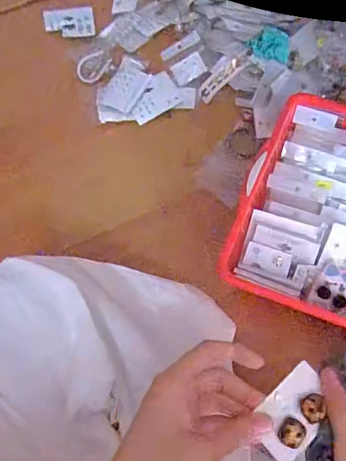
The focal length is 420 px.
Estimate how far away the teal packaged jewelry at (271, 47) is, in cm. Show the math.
Edges: (247, 44), (290, 44)
True size ≈ 6.9 cm
Apparent size = 290 - 247 = 43 px
Distance from the camera = focal length × true size / apparent size = 420 × 6.9 / 43 = 67.4 cm
